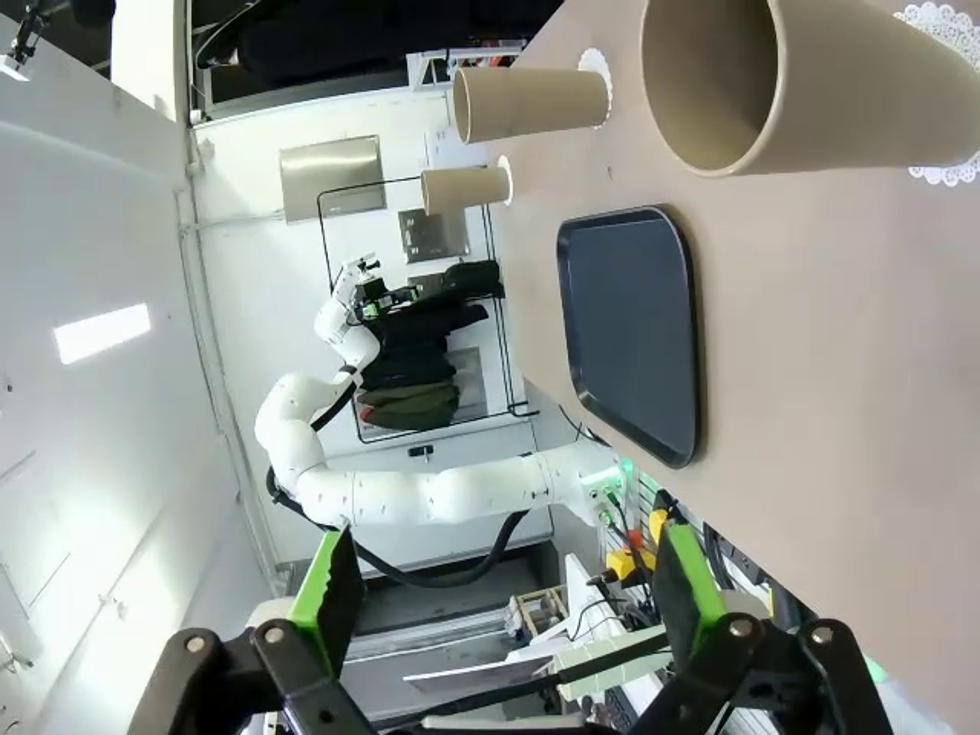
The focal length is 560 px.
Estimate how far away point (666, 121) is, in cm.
20.0
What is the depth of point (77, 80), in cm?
180.7
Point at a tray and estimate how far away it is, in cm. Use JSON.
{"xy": [630, 331], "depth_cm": 62.2}
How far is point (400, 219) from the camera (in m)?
4.101
